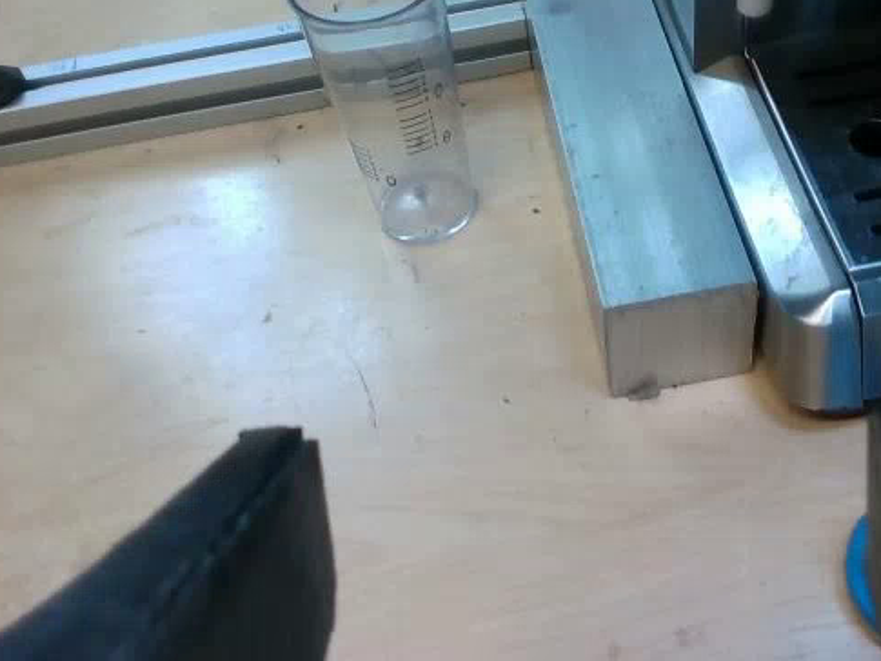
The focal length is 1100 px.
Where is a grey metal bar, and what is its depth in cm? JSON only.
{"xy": [667, 266], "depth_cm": 35.7}
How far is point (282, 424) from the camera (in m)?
0.39
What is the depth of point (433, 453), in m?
0.38
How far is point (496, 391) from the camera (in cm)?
39.3
